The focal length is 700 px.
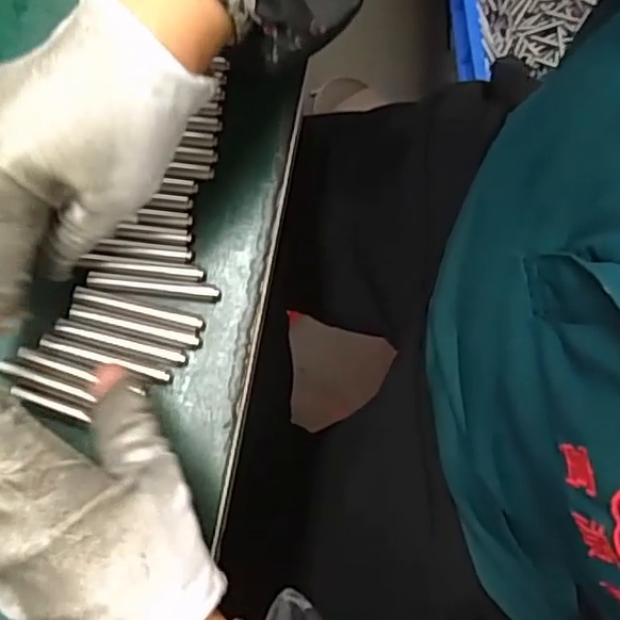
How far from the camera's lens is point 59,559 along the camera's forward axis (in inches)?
9.45

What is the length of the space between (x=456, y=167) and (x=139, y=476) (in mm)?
284

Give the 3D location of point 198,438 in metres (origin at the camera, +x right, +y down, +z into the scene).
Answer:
(-0.048, 0.055, 0.308)

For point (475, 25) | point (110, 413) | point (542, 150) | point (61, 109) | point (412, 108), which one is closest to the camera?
point (61, 109)

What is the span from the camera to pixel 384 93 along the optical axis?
109.8 cm

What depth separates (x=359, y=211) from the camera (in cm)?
44.7

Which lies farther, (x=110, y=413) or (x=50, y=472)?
(x=110, y=413)

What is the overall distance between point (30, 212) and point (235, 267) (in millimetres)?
100

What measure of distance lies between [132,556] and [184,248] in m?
0.13

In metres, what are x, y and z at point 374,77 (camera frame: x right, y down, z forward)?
(0.101, -0.364, 1.079)

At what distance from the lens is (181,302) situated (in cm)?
31.5

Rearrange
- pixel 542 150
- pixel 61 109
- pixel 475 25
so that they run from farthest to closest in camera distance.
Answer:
pixel 475 25 → pixel 542 150 → pixel 61 109

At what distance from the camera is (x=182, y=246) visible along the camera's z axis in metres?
0.32

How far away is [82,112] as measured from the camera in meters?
0.23

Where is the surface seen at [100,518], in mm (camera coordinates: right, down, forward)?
(-71, 70, 243)

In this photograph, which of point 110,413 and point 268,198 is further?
point 268,198

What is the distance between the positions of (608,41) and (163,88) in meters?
0.17

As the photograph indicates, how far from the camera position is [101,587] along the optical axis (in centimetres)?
24.0

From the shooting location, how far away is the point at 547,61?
3.428ft

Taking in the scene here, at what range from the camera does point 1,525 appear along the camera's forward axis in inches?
9.66

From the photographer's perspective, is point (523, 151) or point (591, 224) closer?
point (591, 224)

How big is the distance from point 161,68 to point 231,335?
0.405 feet

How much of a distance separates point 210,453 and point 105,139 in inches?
5.59
